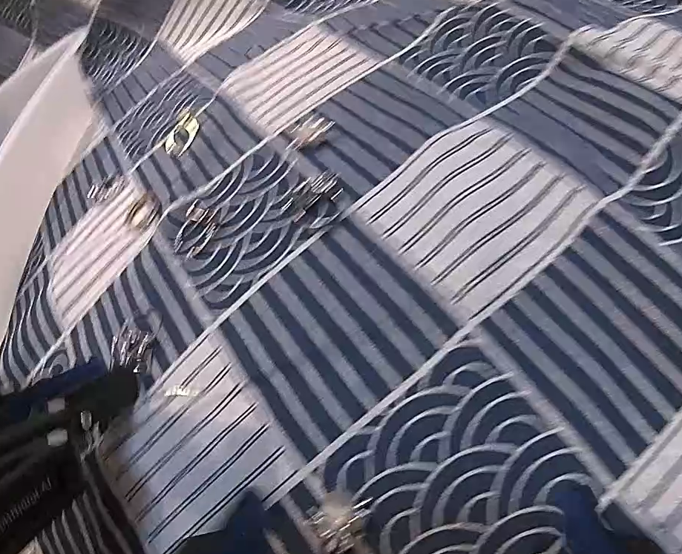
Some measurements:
need distance point (530, 227) to the small charm near (338, 520)
(Unit: mm) about 126 mm
Measure how far point (654, 133) and point (577, 315) are from each other. (Unit: mm) about 97 mm
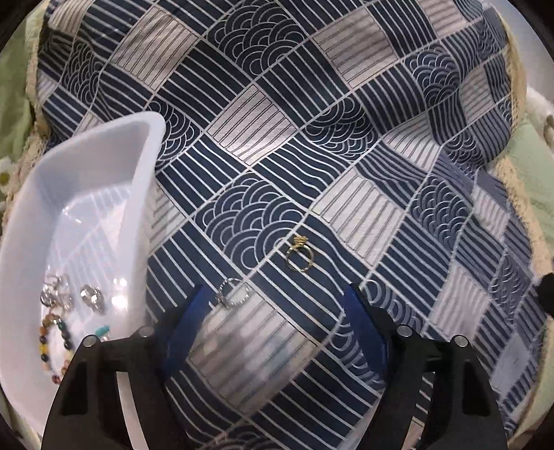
need distance the white plastic tray near (146, 136) to the patchwork cloth near (260, 112)
(Unit: mm) about 119 mm
Measure how far point (403, 195) and point (262, 382) are from each other. (Unit: mm) about 214 mm
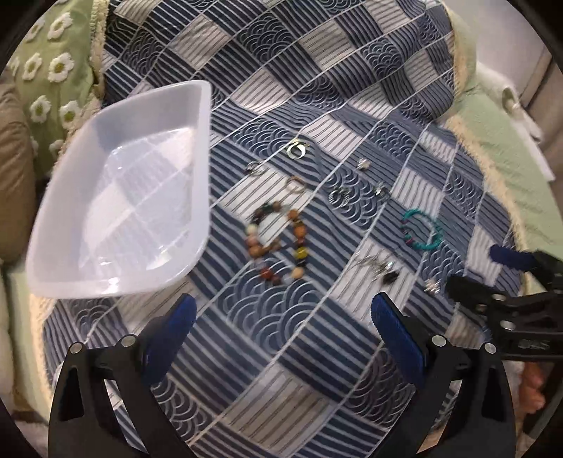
need distance point (374, 392) to point (381, 296)
(Unit: mm) about 125 mm
Measure how far point (341, 179) and point (202, 290) are from each other. (Unit: mm) about 195 mm
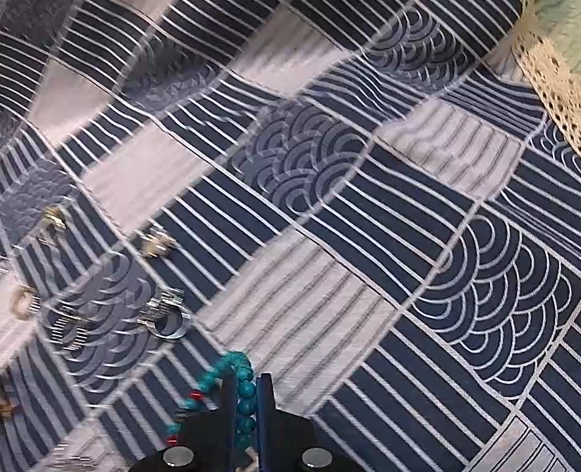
need distance point (133, 327) to point (376, 385)
(Unit: mm) about 127 mm
Measure how far point (530, 196) and point (398, 452) are from each other. (Unit: mm) about 154 mm
